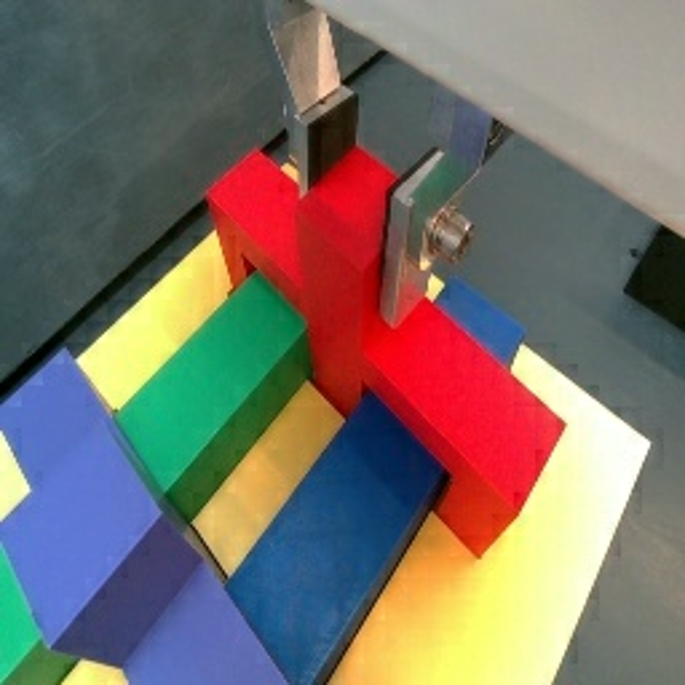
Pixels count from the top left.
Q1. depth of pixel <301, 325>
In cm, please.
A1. approx. 18.1cm

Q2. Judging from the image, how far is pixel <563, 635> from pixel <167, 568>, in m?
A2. approx. 0.137m

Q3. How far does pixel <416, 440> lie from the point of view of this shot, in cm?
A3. approx. 15.4cm

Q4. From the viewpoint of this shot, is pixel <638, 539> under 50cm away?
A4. yes

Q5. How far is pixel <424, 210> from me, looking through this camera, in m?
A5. approx. 0.109m

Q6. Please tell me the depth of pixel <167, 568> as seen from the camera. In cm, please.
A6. approx. 11.6cm

